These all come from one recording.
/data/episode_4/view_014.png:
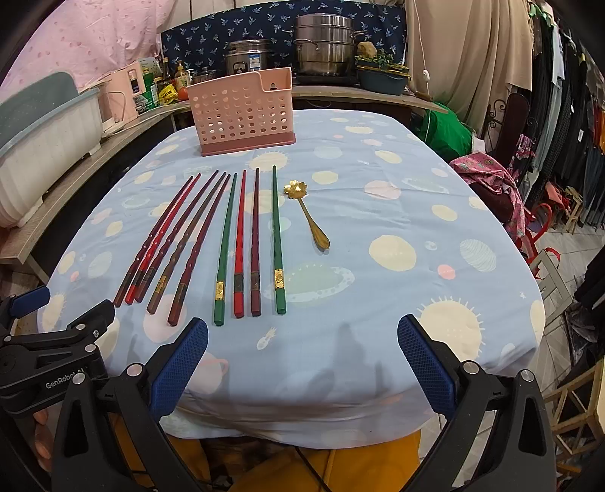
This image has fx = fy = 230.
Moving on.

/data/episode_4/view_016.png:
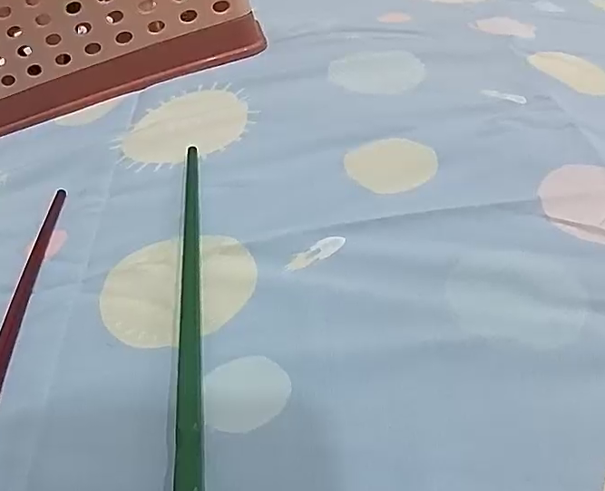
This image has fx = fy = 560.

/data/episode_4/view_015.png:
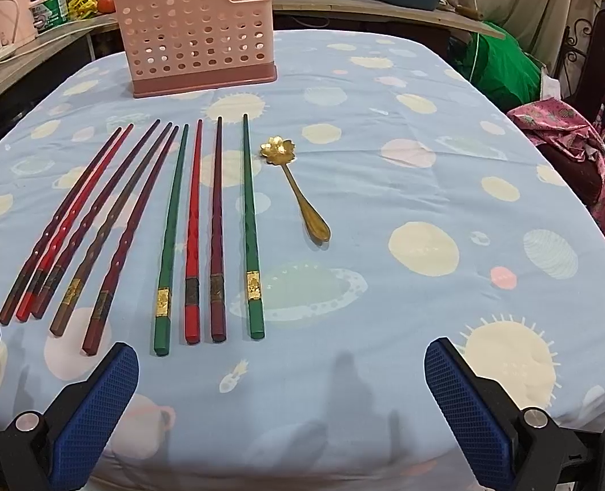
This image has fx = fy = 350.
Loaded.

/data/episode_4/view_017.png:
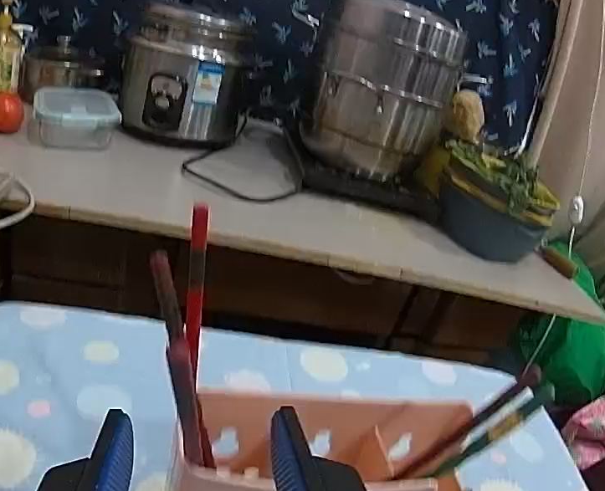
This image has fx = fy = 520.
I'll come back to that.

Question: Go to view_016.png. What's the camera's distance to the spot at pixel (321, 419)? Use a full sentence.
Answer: The spot at pixel (321, 419) lies at roughly 13.6 cm from the camera.

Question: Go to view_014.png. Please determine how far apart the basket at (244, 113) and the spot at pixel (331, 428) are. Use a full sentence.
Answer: The segment joining the basket at (244, 113) and the spot at pixel (331, 428) has a length of 44.6 cm.

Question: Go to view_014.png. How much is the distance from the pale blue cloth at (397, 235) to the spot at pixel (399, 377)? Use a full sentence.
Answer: Measured in 3D, the distance from the pale blue cloth at (397, 235) to the spot at pixel (399, 377) is 14.3 cm.

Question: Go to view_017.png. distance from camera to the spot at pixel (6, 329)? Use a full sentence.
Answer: The camera depth at the spot at pixel (6, 329) is 44.5 cm.

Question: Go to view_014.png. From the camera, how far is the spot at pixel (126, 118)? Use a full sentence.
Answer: From where the picture was taken, the spot at pixel (126, 118) is about 57.9 cm away.

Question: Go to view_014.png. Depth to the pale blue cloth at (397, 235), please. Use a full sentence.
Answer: The pale blue cloth at (397, 235) sits 22.9 cm from the camera.

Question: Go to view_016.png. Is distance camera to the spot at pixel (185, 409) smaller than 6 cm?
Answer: No.

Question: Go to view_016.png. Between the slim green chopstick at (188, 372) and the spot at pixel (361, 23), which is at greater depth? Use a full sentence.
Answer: From the camera's viewpoint, the farther of the slim green chopstick at (188, 372) and the spot at pixel (361, 23) is the spot at pixel (361, 23).

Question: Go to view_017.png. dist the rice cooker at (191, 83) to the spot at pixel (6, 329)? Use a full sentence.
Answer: Between the rice cooker at (191, 83) and the spot at pixel (6, 329), the distance is 56.9 cm.

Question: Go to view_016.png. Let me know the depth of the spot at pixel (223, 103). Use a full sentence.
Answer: From the lens, the spot at pixel (223, 103) is about 27.1 cm away.

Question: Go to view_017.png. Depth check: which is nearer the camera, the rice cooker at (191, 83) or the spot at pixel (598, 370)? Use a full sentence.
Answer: The rice cooker at (191, 83) and the spot at pixel (598, 370) differ in depth, and the closer of them is the rice cooker at (191, 83).

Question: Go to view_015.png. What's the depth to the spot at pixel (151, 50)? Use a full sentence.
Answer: The range from the camera to the spot at pixel (151, 50) is 34.9 cm.

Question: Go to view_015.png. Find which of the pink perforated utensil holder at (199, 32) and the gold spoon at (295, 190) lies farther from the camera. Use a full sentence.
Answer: Between the pink perforated utensil holder at (199, 32) and the gold spoon at (295, 190), the more distant from the lens is the pink perforated utensil holder.

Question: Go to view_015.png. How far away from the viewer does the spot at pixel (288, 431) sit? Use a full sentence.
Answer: The camera is separated from the spot at pixel (288, 431) by 14.2 cm.

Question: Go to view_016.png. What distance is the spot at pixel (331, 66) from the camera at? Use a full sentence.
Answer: The camera depth at the spot at pixel (331, 66) is 28.5 cm.

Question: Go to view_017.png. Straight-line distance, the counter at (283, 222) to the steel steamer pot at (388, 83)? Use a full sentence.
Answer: The segment joining the counter at (283, 222) and the steel steamer pot at (388, 83) has a length of 30.8 cm.

